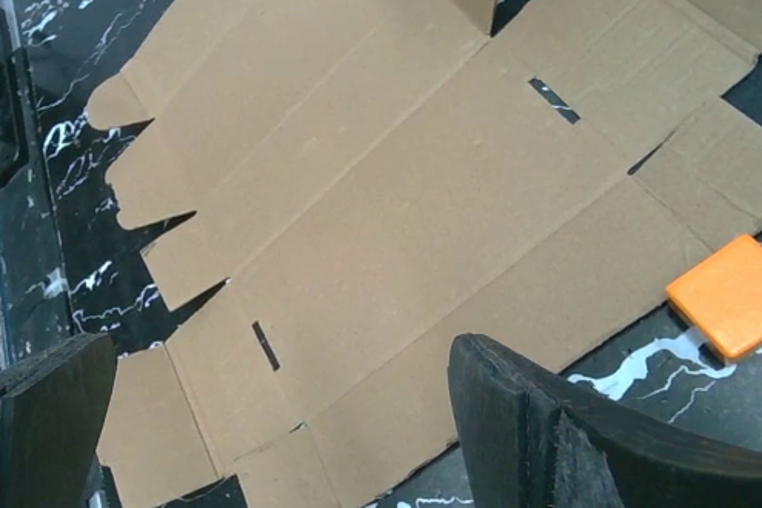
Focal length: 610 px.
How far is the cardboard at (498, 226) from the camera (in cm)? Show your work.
Actual size ~ 30.8 cm
Edge pixels: (125, 226), (761, 226)
Size in pixels = 761 - 125 = 636 px
Depth = focal length * actual size / size in pixels = 610 * 30.8 / 636 = 29.5 cm
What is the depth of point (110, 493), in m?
0.352
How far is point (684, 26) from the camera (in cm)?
23.2
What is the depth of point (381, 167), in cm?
29.5
